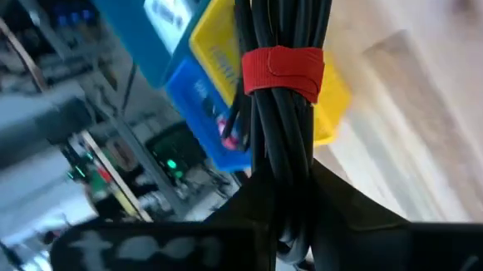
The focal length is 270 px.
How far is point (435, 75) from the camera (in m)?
0.193
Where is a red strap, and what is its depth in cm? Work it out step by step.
Location: (281, 71)
Edges: (243, 72), (323, 76)
Span in the image = sqrt((323 - 243)^2 + (76 - 72)^2) = 80 px
Real span: about 2.6 cm
Distance from the camera = focal length * real span / span in the image = 270 * 2.6 / 80 = 8.8 cm
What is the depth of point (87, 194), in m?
2.572
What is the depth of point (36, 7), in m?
2.638
